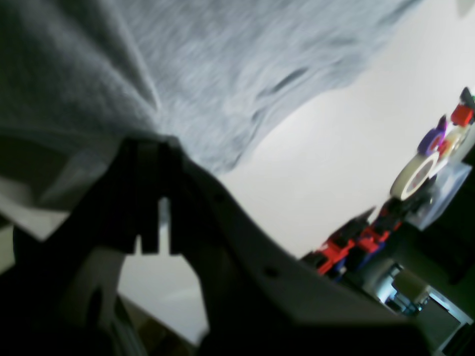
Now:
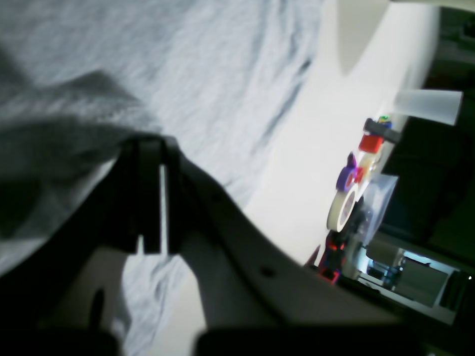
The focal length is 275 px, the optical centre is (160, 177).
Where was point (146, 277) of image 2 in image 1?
[249, 99]
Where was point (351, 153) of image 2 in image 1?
[444, 116]
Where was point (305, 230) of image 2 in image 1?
[372, 174]
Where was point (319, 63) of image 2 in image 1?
out of view
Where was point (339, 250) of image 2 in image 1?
[394, 218]
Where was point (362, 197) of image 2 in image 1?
[435, 176]
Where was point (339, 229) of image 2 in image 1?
[403, 197]
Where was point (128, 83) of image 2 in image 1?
out of view
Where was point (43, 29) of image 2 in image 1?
out of view
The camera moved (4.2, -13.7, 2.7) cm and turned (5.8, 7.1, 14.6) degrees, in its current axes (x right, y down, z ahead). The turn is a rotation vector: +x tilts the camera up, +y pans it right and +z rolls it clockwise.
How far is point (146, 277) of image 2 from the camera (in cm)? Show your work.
In image 1: (249, 99)
Lens distortion: small
Without the rotation = (249, 99) rotated by (-5.8, -7.1, -14.6) degrees = (194, 115)
Shift in y = 115 - 277 = -162 px
Pixels from centre = 115 - 177 = -62 px
Depth = (focal length × move down - pixels from centre × move ahead) / shift = (275 × (-13.7) - (-62) × 2.7) / (-162) = (-3767.5 - (-167.4)) / (-162) = -3600.1 / (-162) = 22.2 cm
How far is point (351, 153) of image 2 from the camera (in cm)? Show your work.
In image 1: (444, 116)
Lens distortion: too large to triangulate
Depth by eye ≈ 57.6 cm
